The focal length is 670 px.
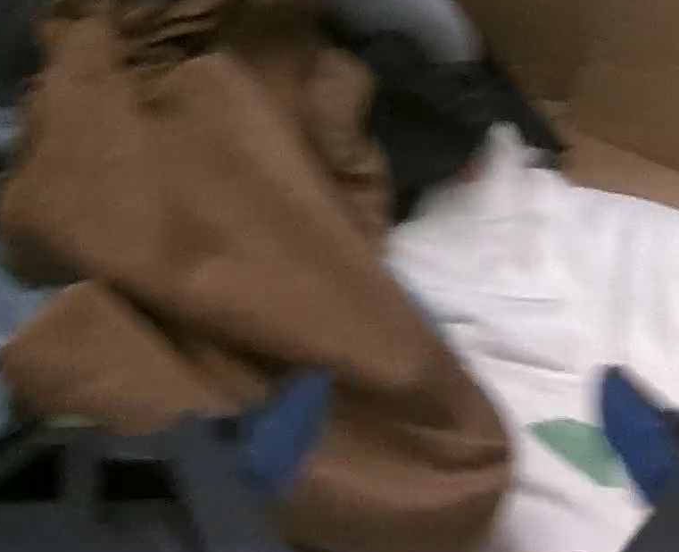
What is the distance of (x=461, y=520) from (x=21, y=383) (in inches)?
6.41

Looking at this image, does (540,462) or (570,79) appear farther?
(570,79)

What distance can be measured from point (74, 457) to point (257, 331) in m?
0.165

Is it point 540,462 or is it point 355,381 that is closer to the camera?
point 355,381

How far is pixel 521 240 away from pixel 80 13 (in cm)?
34.6

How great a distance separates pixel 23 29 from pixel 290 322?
303mm

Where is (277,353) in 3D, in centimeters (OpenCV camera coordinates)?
(-2.4, 2.9, 25.0)

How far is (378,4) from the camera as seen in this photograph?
47.3 cm

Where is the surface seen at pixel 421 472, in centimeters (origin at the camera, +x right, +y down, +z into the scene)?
(2.9, 7.3, 23.8)

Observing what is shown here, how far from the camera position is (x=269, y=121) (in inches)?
13.82

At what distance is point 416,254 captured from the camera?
0.423 m

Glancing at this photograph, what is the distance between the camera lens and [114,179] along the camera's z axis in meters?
0.290

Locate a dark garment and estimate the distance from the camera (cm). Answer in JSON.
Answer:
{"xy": [430, 129], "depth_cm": 44.5}

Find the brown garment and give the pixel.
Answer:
(216, 237)

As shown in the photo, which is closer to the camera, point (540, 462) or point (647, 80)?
point (540, 462)

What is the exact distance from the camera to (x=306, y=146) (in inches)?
16.86

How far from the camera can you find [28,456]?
3.44 inches

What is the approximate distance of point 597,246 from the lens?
1.475 feet

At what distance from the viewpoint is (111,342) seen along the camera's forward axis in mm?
236
